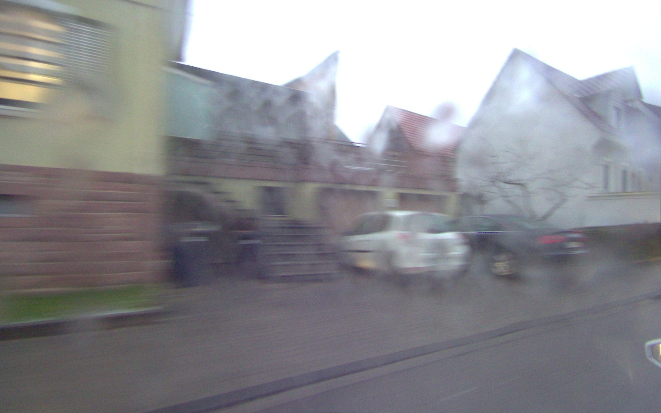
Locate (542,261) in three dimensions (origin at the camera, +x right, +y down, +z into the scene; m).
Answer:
(4.34, 1.05, 7.02)

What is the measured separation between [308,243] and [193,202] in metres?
3.39

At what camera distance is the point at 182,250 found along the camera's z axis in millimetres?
6086

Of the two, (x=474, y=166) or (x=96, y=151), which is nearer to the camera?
(x=96, y=151)

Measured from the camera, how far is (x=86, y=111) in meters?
5.40

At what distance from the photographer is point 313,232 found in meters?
8.28

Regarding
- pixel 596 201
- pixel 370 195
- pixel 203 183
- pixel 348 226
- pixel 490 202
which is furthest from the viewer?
pixel 490 202

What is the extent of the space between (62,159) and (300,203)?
557 cm

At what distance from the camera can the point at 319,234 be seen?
8350 mm

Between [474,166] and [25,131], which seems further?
[474,166]

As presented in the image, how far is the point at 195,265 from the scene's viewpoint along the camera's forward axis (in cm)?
616

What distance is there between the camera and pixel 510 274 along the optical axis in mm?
7583

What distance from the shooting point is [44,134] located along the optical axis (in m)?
5.21

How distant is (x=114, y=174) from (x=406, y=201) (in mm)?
8519

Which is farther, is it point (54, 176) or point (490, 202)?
point (490, 202)

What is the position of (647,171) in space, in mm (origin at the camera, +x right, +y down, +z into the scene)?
(17584, -2023, 18959)

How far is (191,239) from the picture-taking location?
6.14 metres

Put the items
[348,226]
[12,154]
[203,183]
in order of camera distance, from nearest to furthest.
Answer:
[12,154], [203,183], [348,226]

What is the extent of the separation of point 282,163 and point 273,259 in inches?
164

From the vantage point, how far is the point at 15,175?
5.05 m

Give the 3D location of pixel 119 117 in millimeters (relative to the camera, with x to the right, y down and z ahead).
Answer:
(-3550, -1460, 5628)

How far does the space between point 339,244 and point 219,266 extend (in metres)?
3.00

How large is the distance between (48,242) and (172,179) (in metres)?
2.48
